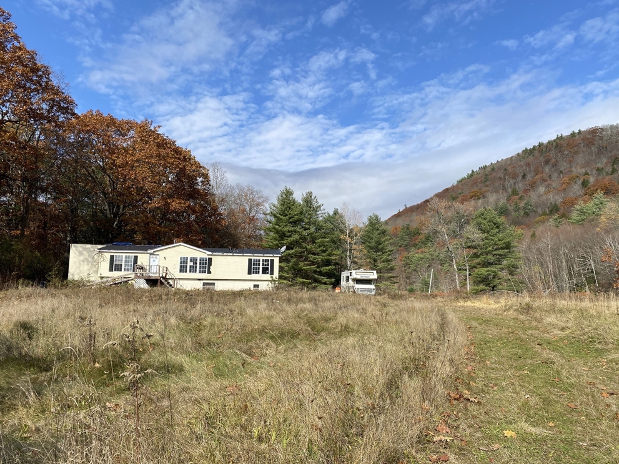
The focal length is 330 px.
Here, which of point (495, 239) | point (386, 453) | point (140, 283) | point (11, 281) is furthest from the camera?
point (495, 239)

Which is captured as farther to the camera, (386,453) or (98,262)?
(98,262)

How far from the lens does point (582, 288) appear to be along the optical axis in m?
33.6

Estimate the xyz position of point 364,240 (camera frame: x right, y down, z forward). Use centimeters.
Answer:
(743, 113, 4526)

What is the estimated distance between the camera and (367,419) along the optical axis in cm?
354

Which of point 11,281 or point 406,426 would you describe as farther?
point 11,281

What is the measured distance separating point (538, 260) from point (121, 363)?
5228 cm

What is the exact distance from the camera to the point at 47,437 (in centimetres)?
319

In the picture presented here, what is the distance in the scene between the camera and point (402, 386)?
14.6 feet

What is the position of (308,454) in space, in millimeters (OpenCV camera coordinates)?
(-11, 1944, 2895)

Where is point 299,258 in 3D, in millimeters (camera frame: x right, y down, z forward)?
(-1089, 2934, 36222)

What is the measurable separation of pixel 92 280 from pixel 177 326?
78.5 ft

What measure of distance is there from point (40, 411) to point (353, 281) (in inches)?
1070

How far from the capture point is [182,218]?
35506 mm

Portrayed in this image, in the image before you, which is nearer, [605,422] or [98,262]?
[605,422]

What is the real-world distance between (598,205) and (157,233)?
60.5m

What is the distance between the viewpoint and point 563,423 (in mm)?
3989

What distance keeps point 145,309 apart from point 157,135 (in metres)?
26.9

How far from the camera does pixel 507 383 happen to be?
5499mm

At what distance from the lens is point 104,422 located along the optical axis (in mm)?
3115

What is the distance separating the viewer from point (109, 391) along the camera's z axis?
16.6 ft

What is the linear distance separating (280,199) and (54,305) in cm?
2695

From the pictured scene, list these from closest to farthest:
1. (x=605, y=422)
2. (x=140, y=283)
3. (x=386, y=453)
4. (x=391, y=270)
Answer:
(x=386, y=453) < (x=605, y=422) < (x=140, y=283) < (x=391, y=270)
